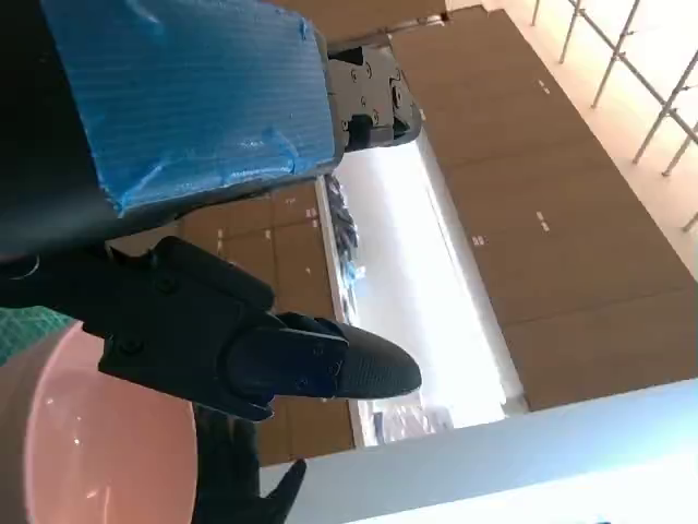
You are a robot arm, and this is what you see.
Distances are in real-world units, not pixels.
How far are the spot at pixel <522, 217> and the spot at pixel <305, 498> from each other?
1.716 metres
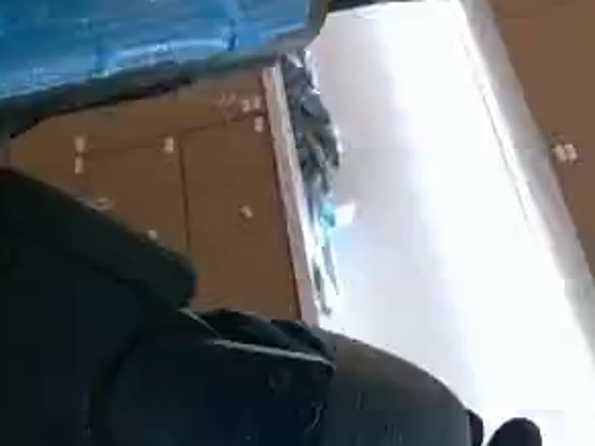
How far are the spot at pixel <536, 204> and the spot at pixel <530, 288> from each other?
0.232 metres
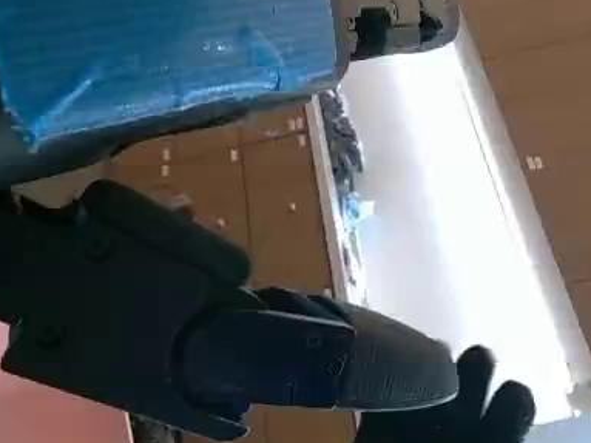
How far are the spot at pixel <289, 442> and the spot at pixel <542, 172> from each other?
1.211 metres
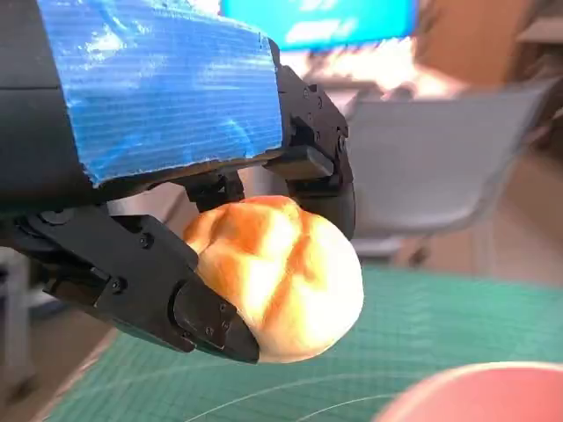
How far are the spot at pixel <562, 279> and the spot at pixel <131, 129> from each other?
1.713 metres
